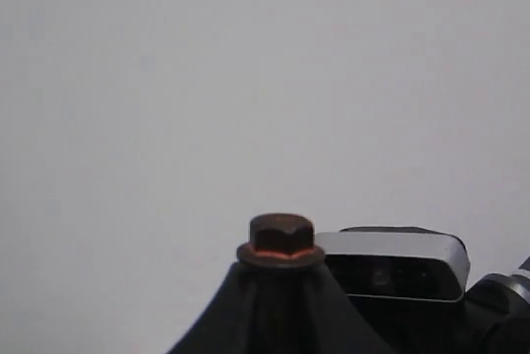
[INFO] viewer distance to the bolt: 105 millimetres
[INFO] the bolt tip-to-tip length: 14 millimetres
